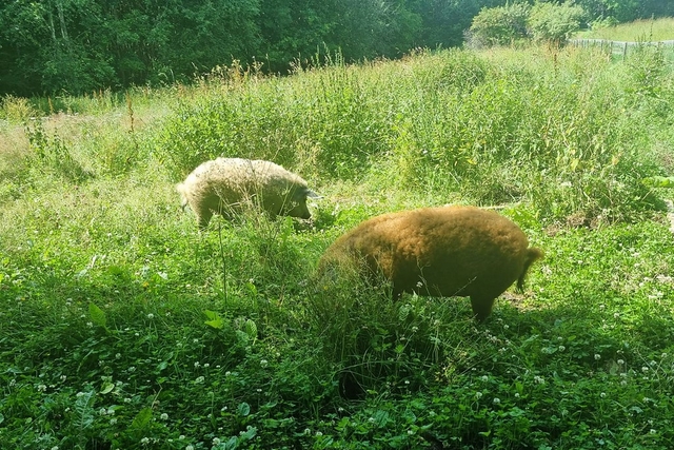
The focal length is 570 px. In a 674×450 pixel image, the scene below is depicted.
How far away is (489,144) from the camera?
7.58 meters

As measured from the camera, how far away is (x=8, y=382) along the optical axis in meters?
3.27

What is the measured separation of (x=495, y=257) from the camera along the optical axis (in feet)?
12.8

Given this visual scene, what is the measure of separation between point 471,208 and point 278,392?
6.37 ft

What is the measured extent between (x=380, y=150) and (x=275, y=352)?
567cm

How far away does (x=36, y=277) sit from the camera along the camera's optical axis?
15.7 ft

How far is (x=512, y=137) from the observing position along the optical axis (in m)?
7.71

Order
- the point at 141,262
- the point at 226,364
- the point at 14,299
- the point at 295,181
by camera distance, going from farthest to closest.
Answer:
1. the point at 295,181
2. the point at 141,262
3. the point at 14,299
4. the point at 226,364

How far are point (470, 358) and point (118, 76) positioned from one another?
19.1 m

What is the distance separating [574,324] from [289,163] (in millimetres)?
5340

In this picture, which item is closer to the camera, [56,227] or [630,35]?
[56,227]

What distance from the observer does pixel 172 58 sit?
20.2m

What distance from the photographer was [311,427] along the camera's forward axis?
3.03 meters

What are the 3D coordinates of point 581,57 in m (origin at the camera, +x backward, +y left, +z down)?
(-12.23, -5.26, -3.60)

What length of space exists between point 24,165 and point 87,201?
2.78 metres

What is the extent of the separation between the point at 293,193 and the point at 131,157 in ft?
13.7

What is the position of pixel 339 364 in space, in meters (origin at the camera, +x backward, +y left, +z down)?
(-3.44, -0.02, 0.84)

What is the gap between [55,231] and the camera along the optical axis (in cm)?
647

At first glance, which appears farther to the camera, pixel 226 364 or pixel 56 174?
pixel 56 174

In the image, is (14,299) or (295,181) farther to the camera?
(295,181)

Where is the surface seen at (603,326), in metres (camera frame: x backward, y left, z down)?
(-3.98, -1.87, 0.71)

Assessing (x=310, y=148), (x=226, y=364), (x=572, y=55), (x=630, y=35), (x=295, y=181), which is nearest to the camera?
(x=226, y=364)

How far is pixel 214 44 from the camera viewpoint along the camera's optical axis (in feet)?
69.5
